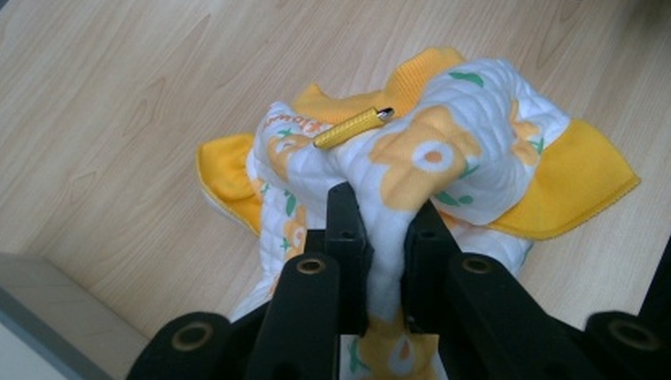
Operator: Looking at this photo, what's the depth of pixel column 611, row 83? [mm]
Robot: Estimated at 272 millimetres.
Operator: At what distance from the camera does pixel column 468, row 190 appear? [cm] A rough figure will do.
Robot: Depth: 10 centimetres.
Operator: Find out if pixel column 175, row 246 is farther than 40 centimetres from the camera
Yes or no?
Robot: No
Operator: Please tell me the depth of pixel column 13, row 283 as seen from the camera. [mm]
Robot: I'd say 214 millimetres.
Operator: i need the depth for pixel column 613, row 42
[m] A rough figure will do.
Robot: Maybe 0.28 metres.
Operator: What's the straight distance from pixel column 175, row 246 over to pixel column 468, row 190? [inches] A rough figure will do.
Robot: Just about 9 inches.
